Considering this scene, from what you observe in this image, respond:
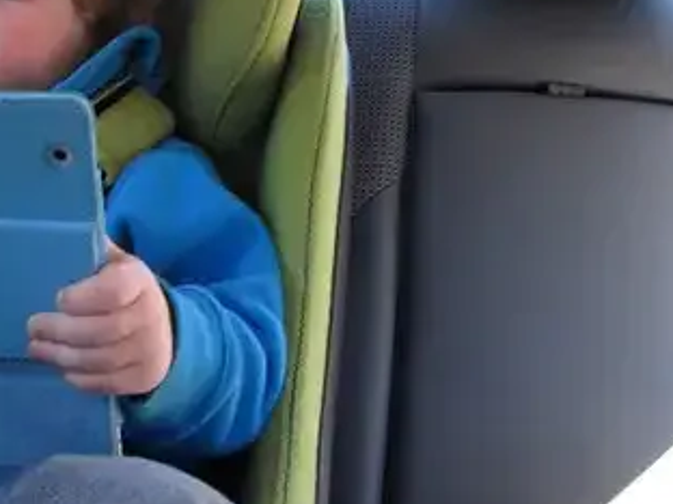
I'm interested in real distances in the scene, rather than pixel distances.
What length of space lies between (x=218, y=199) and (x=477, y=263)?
1.43 ft

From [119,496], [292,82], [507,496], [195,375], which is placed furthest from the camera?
[507,496]

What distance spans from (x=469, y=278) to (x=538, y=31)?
253mm

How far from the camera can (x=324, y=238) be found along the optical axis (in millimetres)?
1263

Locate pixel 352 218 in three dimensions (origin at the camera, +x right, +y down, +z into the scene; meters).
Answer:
(0.02, -0.03, 1.63)

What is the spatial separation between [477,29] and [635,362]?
14.0 inches

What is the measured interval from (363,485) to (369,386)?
93 millimetres

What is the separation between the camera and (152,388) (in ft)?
3.55

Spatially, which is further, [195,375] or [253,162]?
[253,162]

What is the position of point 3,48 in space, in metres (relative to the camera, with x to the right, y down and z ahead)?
(-0.25, -0.16, 1.28)

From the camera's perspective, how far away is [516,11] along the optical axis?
1.68 meters

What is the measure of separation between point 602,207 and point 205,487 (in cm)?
75

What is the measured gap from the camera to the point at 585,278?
1.64 metres

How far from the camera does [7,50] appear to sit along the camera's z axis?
128 cm

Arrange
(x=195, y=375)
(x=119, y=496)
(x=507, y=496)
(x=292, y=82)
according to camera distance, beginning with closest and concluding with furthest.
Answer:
(x=119, y=496), (x=195, y=375), (x=292, y=82), (x=507, y=496)

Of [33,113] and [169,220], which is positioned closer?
[33,113]

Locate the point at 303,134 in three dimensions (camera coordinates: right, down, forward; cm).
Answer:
(-3, -9, 128)

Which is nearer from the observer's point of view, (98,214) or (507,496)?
(98,214)

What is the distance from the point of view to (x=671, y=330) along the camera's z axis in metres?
1.63

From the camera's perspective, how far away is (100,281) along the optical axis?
101cm

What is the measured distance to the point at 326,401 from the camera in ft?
4.43

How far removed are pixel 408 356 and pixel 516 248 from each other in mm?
146

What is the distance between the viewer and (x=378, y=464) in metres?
1.62
